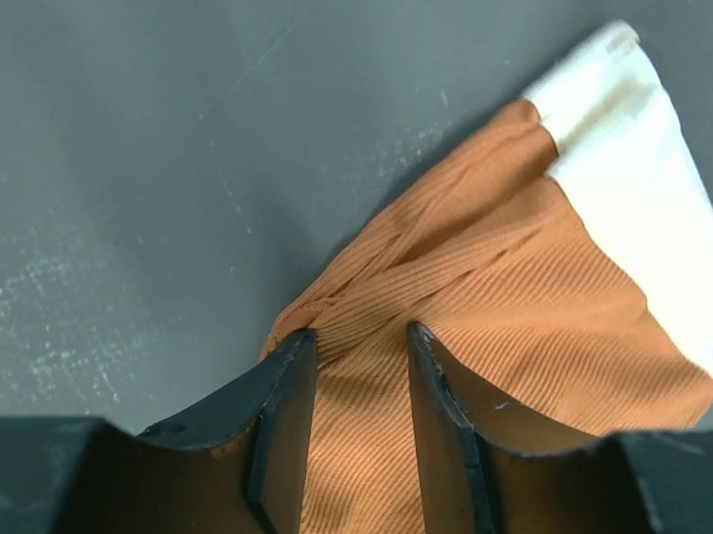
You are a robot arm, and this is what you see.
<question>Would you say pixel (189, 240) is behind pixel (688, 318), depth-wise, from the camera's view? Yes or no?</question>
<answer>No</answer>
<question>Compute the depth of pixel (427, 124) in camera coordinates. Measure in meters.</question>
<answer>0.14 m or so.</answer>
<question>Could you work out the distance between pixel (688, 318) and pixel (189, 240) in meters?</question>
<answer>0.17 m or so.</answer>
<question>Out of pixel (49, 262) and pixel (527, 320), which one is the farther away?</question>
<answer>I'd go with pixel (527, 320).</answer>
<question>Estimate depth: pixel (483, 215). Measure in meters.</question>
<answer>Around 0.15 m.</answer>
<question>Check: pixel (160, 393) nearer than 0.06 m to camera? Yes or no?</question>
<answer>No</answer>
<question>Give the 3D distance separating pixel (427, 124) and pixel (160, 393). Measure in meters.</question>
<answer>About 0.11 m apart.</answer>
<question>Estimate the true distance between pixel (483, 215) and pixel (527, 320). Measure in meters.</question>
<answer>Just about 0.04 m.</answer>
